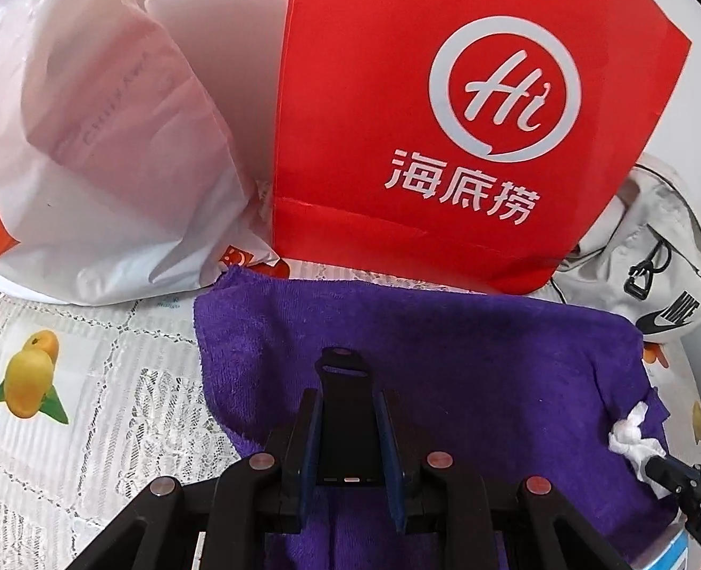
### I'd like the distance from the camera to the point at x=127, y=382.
approximately 15.2cm

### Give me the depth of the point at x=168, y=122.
approximately 12.4cm

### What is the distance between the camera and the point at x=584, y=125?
approximately 13.5cm

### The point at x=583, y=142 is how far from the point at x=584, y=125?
approximately 1.2cm

